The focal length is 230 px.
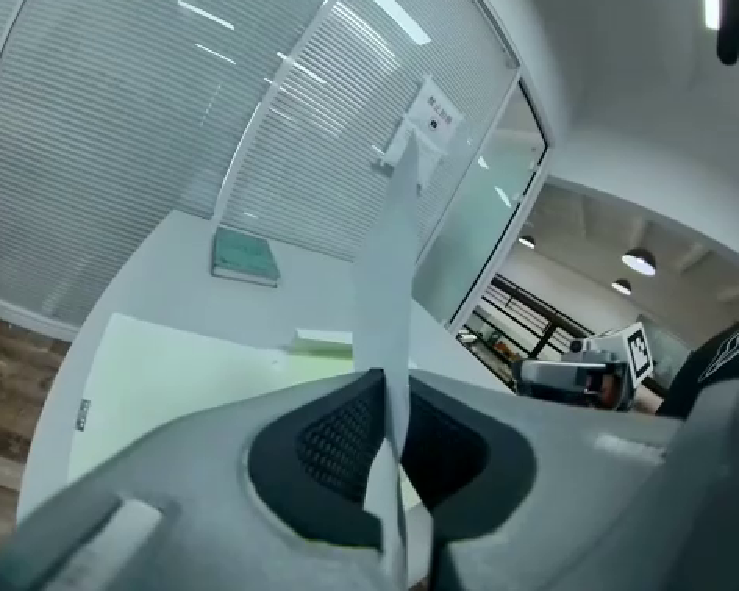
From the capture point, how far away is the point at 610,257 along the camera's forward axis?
3.647m

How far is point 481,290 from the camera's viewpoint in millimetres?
2074

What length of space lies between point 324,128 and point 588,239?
234.10 inches

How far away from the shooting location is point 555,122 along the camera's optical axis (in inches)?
53.38

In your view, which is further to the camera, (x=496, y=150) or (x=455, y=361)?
(x=496, y=150)

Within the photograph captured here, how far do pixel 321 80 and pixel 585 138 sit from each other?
2.485m

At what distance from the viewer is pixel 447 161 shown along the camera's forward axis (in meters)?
1.114

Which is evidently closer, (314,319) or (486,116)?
(314,319)

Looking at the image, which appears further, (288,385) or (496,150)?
(496,150)

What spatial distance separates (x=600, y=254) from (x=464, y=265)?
15.098 feet

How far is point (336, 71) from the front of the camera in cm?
64.5

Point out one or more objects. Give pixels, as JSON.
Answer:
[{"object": "sheet", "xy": [396, 279]}]

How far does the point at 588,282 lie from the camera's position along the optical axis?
439.1 cm

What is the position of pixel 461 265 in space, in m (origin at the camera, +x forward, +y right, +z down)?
(2.074, 0.855, -0.269)

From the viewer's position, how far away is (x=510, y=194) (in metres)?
1.744

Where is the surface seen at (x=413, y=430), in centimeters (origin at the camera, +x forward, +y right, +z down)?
(9.8, 1.8, 6.0)

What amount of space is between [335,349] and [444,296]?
6.390 feet

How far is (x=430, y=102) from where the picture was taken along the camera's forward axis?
861 mm
